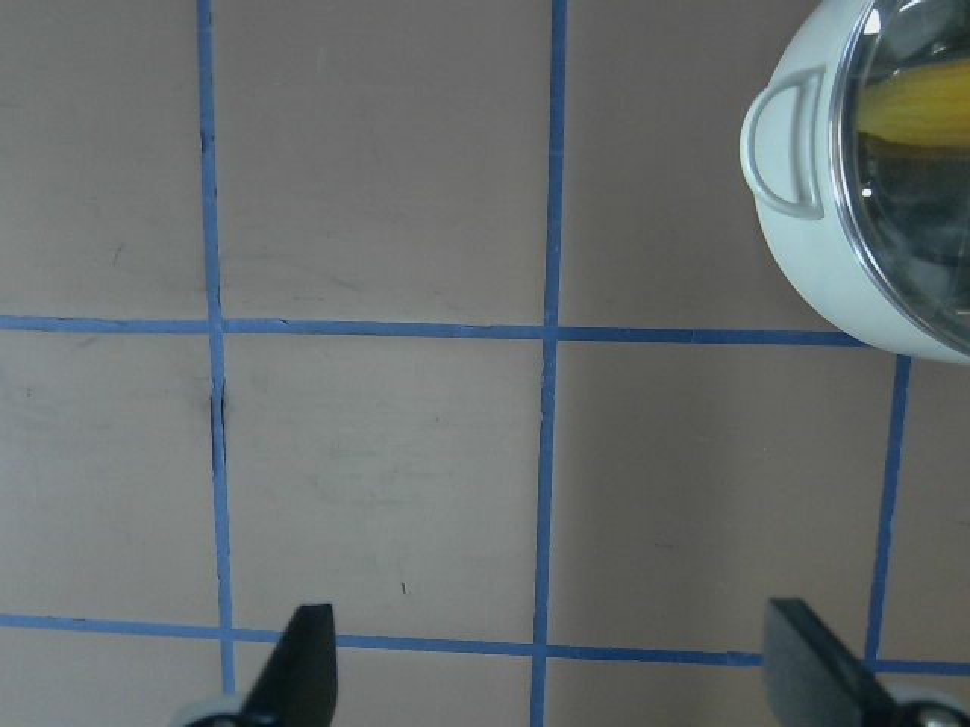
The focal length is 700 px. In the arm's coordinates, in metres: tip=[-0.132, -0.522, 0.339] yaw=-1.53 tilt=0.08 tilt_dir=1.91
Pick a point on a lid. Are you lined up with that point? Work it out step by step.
Lid: pixel (901, 140)
Where the gripper would land: (542, 386)
Offset right in the image ~ 0.198 m
Offset up in the image ~ 0.152 m
Image right, in the arm's axes = (cos(yaw), sin(yaw)) = (cos(-1.53), sin(-1.53)) = (0.041, -0.999)
Image up, in the arm's axes = (-sin(yaw), cos(yaw)) = (0.999, 0.041)
Move = offset right * image right + offset up * image up = 0.198 * (0.041, -0.999) + 0.152 * (0.999, 0.041) = (0.160, -0.192) m
Target = tip + move = (-0.132, -0.522) + (0.160, -0.192) = (0.028, -0.714) m
Distance to move = sqrt(0.160**2 + (-0.192)**2) = 0.250 m
Lined up (within 0.02 m)? 0.250 >= 0.02, so no
